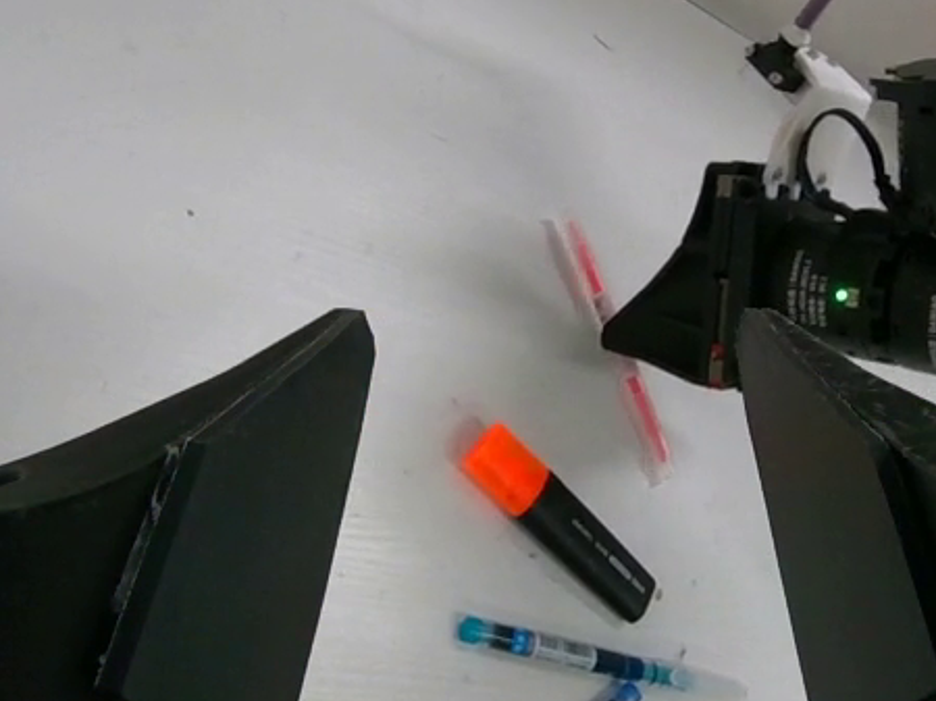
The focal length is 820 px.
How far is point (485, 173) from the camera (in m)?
0.438
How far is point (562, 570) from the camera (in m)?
0.347
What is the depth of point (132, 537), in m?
0.069
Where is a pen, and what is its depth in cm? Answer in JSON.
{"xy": [483, 635], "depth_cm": 30.4}
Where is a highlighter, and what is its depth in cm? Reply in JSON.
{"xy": [502, 464], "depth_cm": 33.7}
